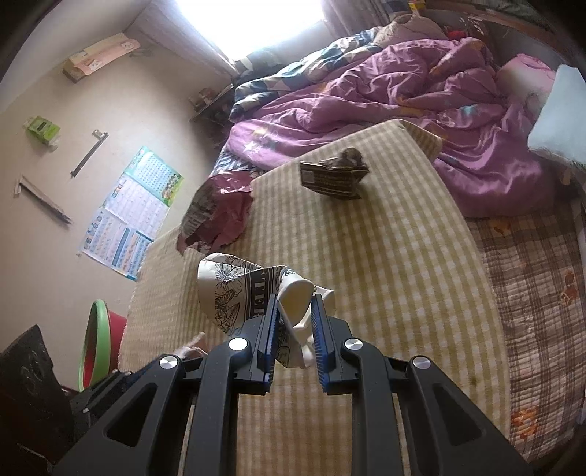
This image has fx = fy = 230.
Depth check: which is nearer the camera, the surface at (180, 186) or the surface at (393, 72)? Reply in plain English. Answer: The surface at (393, 72), by the look of it.
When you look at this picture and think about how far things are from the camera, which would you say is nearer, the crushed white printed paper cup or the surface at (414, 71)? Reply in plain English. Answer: It looks like the crushed white printed paper cup is nearer.
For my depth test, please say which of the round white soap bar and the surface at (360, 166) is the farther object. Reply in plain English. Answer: There isn't a round white soap bar in this view.
